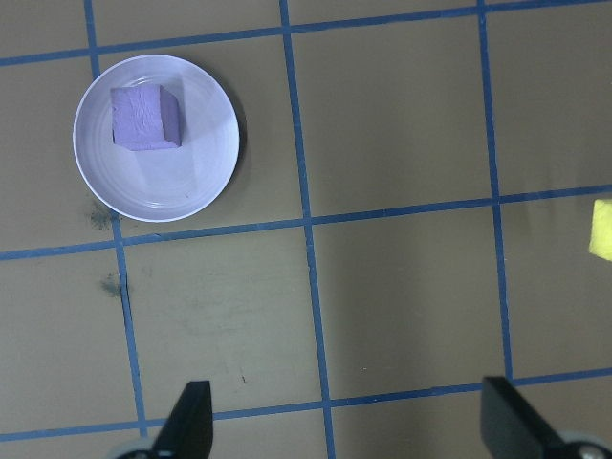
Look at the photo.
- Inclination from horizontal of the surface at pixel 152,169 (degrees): 2 deg
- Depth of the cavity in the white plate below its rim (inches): 0.9 inches
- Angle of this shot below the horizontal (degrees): 87 deg
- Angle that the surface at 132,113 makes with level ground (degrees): 2 deg
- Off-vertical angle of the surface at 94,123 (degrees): 58 deg
